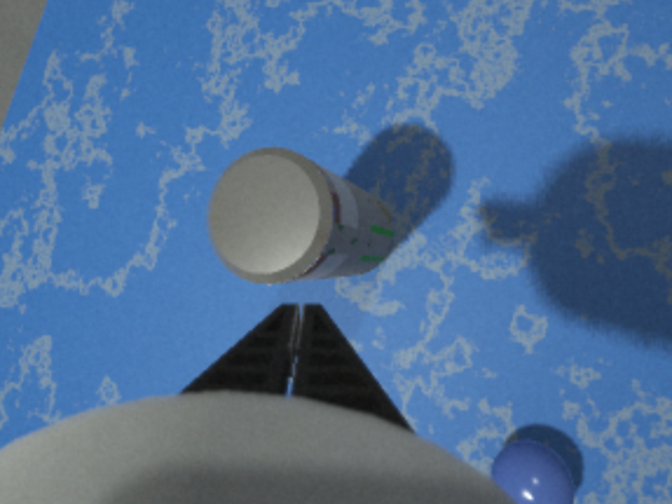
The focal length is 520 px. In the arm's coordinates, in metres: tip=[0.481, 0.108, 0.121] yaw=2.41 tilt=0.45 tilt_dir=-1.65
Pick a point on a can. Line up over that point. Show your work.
Can: pixel (293, 221)
Going straight down, the gripper lands at: (401, 287)
Offset right in the image ≈ -0.018 m
Offset up in the image ≈ 0.029 m
Image right, in the arm's axes = (cos(yaw), sin(yaw)) = (cos(2.41), sin(2.41)) = (-0.744, 0.668)
Image up, in the arm's axes = (-sin(yaw), cos(yaw)) = (-0.668, -0.744)
Move = offset right * image right + offset up * image up = -0.018 * (-0.744, 0.668) + 0.029 * (-0.668, -0.744) = (-0.006, -0.034) m
Target = tip + move = (0.481, 0.108) + (-0.006, -0.034) = (0.475, 0.074) m
Length of the move = sqrt((-0.006)^2 + (-0.034)^2) = 0.035 m
Already lined up (within 0.02 m)? 0.035 >= 0.02, so no
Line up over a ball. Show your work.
Ball: pixel (535, 481)
Going straight down, the gripper lands at: (401, 287)
Offset right in the image ≈ 0.070 m
Offset up in the image ≈ -0.087 m
Image right, in the arm's axes = (cos(yaw), sin(yaw)) = (cos(2.41), sin(2.41)) = (-0.744, 0.668)
Image up, in the arm's axes = (-sin(yaw), cos(yaw)) = (-0.668, -0.744)
Move = offset right * image right + offset up * image up = 0.070 * (-0.744, 0.668) + (-0.087) * (-0.668, -0.744) = (0.006, 0.111) m
Target = tip + move = (0.481, 0.108) + (0.006, 0.111) = (0.487, 0.219) m
Length of the move = sqrt(0.006^2 + 0.111^2) = 0.111 m
Already lined up (within 0.02 m)? 0.111 >= 0.02, so no
